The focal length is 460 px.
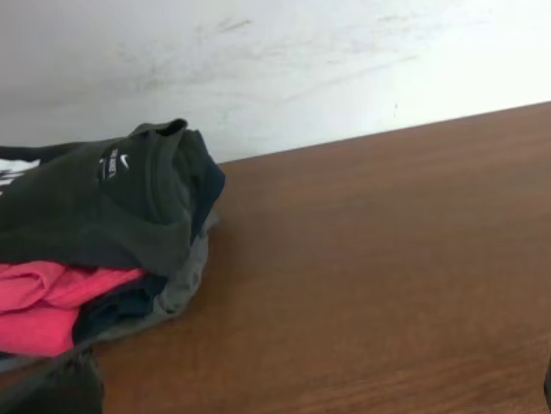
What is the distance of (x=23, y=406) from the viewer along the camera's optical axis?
77 millimetres

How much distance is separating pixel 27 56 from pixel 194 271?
1.215ft

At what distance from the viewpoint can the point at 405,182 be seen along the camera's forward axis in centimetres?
49.7

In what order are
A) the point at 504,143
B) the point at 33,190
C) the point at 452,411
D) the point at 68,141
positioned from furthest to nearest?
the point at 68,141, the point at 504,143, the point at 33,190, the point at 452,411

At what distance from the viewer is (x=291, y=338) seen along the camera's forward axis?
0.340 meters

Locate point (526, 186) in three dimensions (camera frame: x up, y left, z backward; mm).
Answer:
(21, -253, -439)

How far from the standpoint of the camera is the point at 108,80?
1.933ft

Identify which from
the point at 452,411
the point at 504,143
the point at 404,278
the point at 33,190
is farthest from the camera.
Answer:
the point at 504,143

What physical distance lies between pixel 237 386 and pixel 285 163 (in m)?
0.339

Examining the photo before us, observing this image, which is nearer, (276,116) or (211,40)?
(211,40)

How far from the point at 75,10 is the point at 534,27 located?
0.558 metres

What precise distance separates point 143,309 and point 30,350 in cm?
7.9

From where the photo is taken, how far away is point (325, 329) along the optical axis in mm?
339

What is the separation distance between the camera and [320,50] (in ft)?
1.869

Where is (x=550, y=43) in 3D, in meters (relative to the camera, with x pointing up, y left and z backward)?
(0.215, -0.360, -0.562)

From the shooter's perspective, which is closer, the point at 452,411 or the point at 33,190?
the point at 452,411

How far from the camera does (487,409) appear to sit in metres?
0.256

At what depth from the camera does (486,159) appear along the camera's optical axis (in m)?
0.503

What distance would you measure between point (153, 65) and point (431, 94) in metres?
0.357

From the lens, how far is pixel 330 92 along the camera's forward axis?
59.7 centimetres

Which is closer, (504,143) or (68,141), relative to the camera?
(504,143)

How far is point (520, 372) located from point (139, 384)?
257mm

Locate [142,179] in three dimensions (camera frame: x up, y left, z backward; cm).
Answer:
(2.3, 10.7, -39.0)
